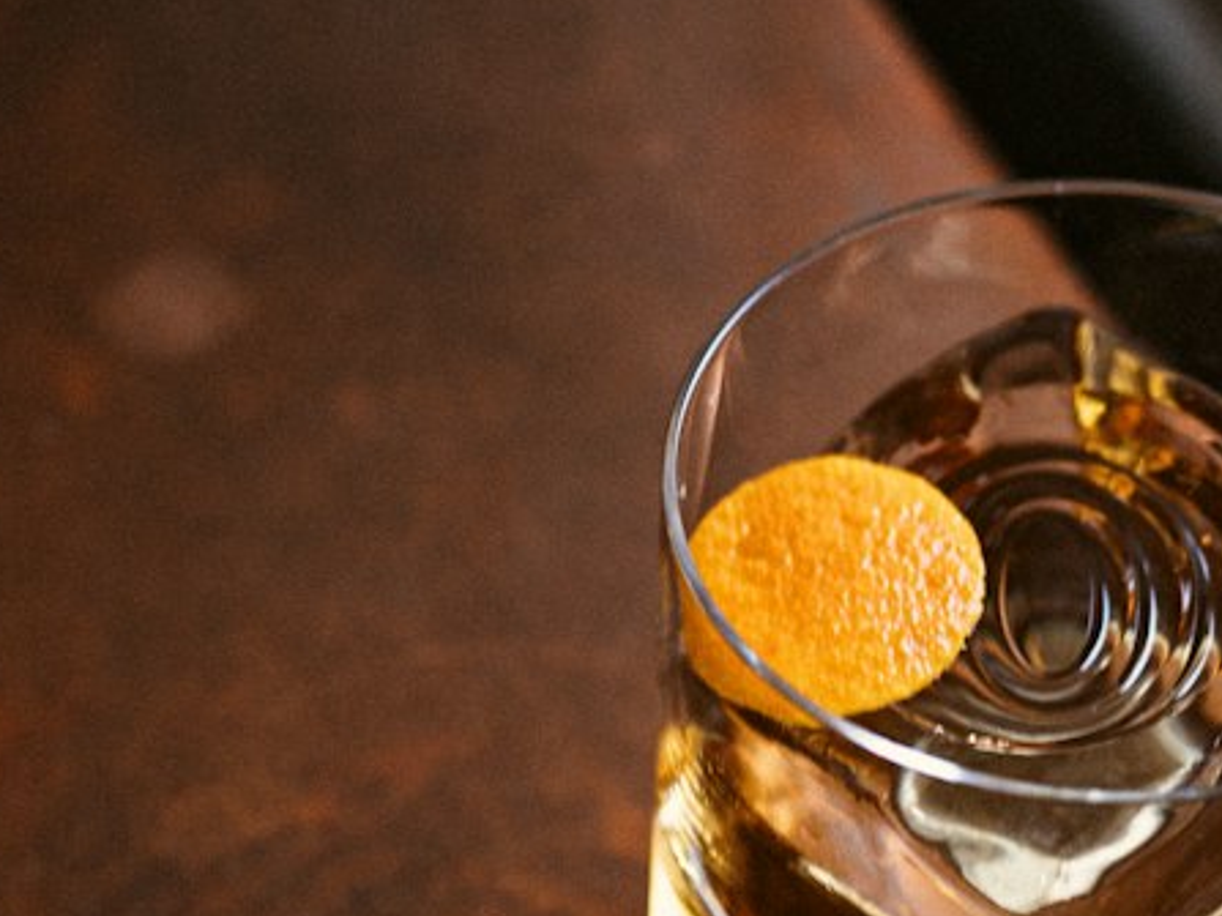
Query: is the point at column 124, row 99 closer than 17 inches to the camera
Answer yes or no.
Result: No
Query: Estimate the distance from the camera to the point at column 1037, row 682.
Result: Roughly 21.4 inches
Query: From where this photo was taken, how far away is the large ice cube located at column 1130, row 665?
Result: Roughly 21.5 inches
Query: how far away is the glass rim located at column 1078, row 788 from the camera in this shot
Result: Roughly 19.7 inches
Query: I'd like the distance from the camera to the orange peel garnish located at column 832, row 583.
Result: Roughly 21.0 inches
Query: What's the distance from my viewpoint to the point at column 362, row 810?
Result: Roughly 23.8 inches
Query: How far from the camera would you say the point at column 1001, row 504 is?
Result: Roughly 21.9 inches
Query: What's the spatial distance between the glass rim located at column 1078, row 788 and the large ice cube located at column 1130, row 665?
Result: Roughly 1.9 inches
